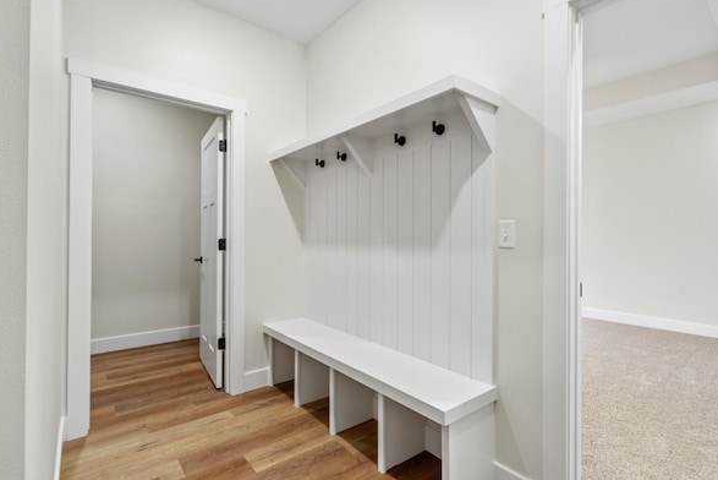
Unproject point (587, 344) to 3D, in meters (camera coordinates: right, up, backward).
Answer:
(2.27, -1.04, -3.76)

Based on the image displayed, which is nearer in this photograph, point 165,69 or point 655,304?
point 165,69

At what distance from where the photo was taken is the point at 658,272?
431 centimetres

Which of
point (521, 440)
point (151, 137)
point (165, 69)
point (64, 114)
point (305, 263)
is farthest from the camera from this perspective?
point (151, 137)

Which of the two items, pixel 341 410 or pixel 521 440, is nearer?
pixel 521 440

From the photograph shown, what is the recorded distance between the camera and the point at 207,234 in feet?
10.0

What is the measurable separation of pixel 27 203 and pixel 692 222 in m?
5.38

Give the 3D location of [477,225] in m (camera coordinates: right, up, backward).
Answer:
(0.54, 0.06, -1.71)

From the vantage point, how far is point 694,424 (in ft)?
7.07

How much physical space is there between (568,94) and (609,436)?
1.80 metres

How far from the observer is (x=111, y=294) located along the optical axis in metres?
3.62

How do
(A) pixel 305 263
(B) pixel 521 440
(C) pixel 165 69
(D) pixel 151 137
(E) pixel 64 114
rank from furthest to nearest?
(D) pixel 151 137
(A) pixel 305 263
(C) pixel 165 69
(E) pixel 64 114
(B) pixel 521 440

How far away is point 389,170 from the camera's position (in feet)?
7.11

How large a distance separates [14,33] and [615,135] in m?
5.50

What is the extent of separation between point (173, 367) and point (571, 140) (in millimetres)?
3221

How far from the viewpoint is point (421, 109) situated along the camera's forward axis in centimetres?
171

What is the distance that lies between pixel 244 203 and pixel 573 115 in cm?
205

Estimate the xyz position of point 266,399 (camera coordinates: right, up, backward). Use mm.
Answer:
(-615, -1058, -2550)

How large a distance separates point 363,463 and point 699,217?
4404mm

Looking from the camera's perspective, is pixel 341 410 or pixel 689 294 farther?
pixel 689 294

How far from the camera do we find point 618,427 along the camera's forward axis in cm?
213

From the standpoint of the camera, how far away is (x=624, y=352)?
3.47 m

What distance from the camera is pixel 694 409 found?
2.33m
